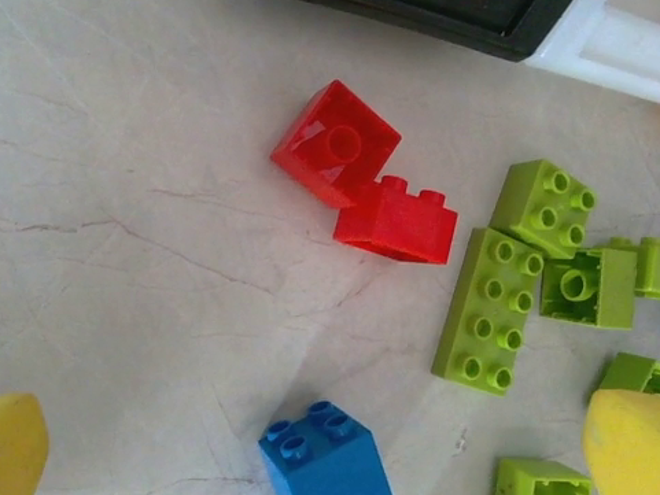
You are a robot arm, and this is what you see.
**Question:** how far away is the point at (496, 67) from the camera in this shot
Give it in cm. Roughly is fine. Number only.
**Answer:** 23

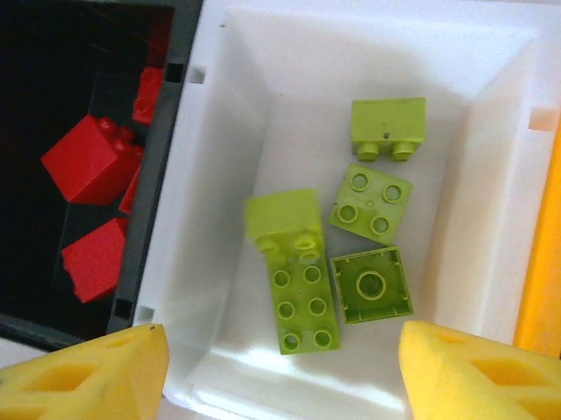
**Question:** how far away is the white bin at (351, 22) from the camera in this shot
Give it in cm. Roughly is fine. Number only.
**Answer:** 12

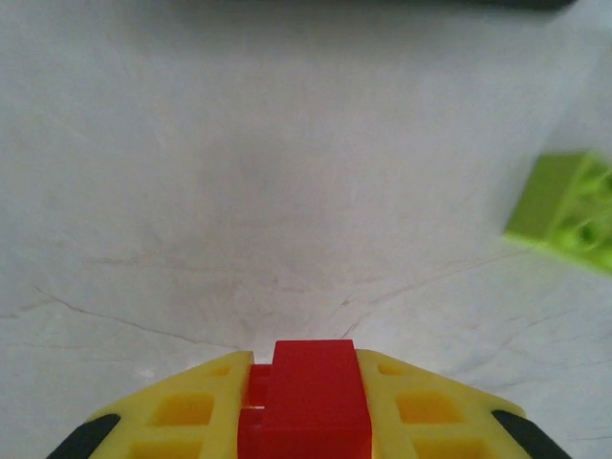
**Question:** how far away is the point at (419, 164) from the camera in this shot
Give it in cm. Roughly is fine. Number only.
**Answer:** 12

